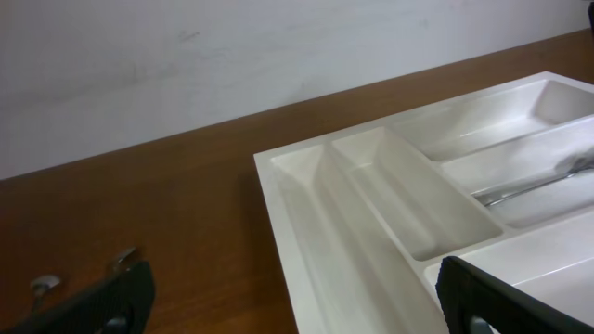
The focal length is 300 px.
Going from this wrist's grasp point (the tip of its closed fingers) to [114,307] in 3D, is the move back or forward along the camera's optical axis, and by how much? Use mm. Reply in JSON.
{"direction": "back", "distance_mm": 19}

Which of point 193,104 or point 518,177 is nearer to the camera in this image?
point 518,177

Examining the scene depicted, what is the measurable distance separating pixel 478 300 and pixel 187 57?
0.569 metres

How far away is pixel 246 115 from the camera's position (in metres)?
0.612

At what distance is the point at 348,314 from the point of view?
246 millimetres

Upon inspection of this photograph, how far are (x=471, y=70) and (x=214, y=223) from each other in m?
0.567

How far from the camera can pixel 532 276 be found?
0.242 meters

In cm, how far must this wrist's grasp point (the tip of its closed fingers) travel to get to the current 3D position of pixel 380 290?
19.1

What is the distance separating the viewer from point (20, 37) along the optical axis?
18.28 inches

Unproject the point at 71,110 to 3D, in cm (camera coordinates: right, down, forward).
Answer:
(-40.4, -10.1, 53.0)

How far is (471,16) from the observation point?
615 millimetres

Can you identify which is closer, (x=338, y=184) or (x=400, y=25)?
(x=338, y=184)

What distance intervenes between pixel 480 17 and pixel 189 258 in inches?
27.90

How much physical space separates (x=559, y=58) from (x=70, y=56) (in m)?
0.880

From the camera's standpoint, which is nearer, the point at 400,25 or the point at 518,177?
the point at 518,177

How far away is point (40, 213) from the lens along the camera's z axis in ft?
1.468

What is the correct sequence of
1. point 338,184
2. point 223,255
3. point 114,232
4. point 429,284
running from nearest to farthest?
1. point 429,284
2. point 223,255
3. point 338,184
4. point 114,232

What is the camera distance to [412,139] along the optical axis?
1.324 feet

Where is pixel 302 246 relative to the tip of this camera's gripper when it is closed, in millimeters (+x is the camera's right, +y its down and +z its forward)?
(5, 47, 216)

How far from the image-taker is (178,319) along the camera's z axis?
26.7 centimetres

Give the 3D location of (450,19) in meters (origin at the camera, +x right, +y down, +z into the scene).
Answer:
(0.311, -0.304, 0.609)

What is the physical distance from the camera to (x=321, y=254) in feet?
0.981

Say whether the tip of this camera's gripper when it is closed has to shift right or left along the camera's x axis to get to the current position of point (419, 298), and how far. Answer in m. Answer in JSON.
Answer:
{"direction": "right", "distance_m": 0.086}

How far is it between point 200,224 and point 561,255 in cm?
35.3

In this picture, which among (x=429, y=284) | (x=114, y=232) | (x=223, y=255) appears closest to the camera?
(x=429, y=284)

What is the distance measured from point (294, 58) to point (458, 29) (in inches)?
13.83

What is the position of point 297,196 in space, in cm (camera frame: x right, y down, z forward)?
(-0.1, 3.5, 37.7)
